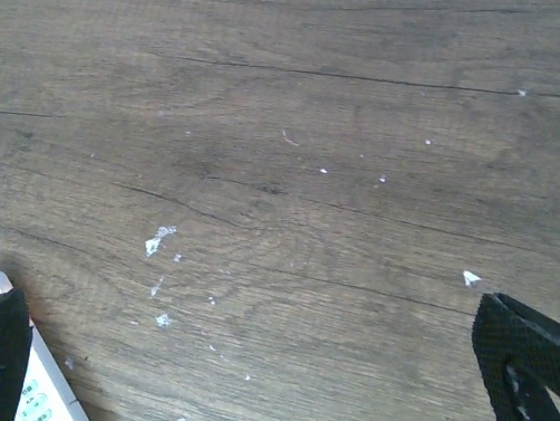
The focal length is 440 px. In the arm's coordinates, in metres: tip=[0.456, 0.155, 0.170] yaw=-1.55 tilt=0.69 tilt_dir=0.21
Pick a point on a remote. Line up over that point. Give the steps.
Remote: at (50, 409)
Going straight down, the gripper lands at: (308, 291)
Gap right in the picture ≈ -0.143 m
Gap up in the picture ≈ -0.065 m
Picture right, in the arm's axes = (cos(yaw), sin(yaw)) = (cos(-1.55), sin(-1.55)) = (0.021, -1.000)
Picture up, in the arm's axes = (-sin(yaw), cos(yaw)) = (1.000, 0.021)
Move = gap right × picture right + gap up × picture up = -0.143 × (0.021, -1.000) + (-0.065) × (1.000, 0.021) = (-0.068, 0.142) m
Target = tip + move = (0.456, 0.155) + (-0.068, 0.142) = (0.388, 0.297) m
Distance to move = √((-0.068)² + 0.142²) = 0.157 m
Lined up before moving (within 0.02 m)? 0.157 ≥ 0.02, so no
